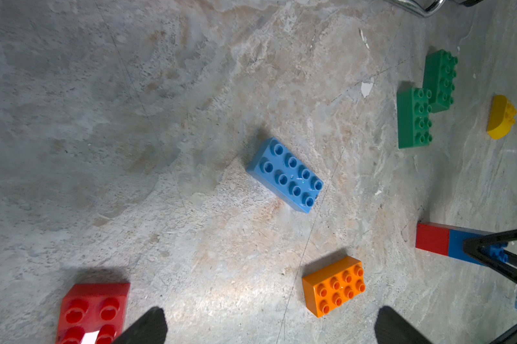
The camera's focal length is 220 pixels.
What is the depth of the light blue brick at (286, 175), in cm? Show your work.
Physical span: about 6.5 cm
Edge pixels: (257, 152), (315, 198)
Span in the image = sqrt((315 - 257)^2 + (198 - 152)^2) = 74 px
Depth = focal length * physical span / span in the image = 220 * 6.5 / 74 = 19.3 cm
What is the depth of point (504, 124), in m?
0.364
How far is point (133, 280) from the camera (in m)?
0.155
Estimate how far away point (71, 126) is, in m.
0.136
